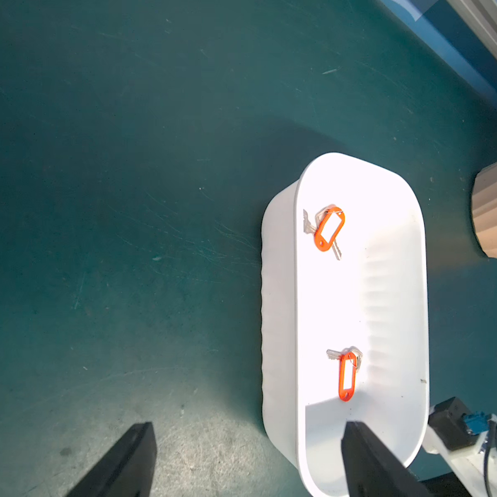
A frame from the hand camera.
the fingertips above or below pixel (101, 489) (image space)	above
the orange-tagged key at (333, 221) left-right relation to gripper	right
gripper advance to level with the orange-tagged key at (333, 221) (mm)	204
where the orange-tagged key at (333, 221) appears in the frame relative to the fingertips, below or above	above
